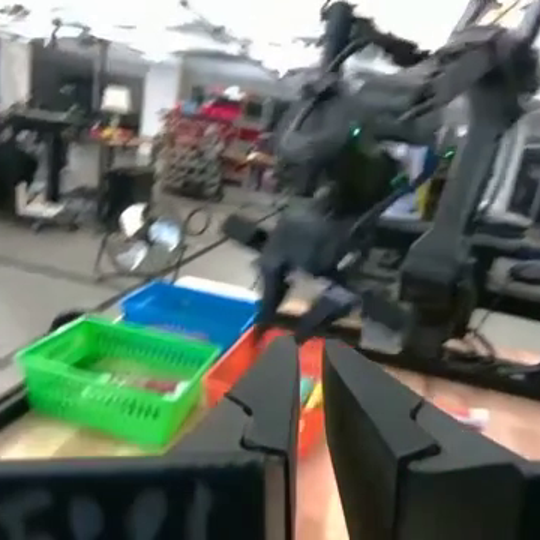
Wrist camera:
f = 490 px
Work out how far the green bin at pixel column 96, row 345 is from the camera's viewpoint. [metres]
0.504

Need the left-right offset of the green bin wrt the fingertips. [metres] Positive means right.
-0.191

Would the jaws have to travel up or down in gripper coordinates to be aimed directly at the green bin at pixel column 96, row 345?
down

